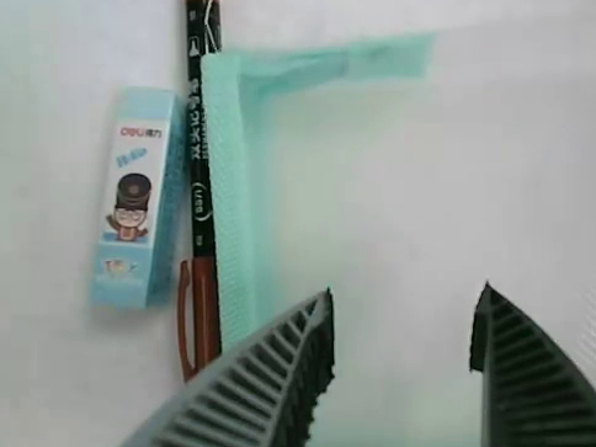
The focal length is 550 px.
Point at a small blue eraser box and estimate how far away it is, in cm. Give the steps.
Location: (144, 182)
Opposite edges: (130, 308), (153, 89)
Apparent span = √((153 - 130)² + (308 - 89)²) = 220 px
Physical span ≈ 6.3 cm
Depth = focal length · physical span / apparent span = 550 · 6.3 / 220 = 15.8 cm
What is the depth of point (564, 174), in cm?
16.8
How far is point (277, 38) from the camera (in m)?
0.178
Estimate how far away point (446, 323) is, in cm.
16.2
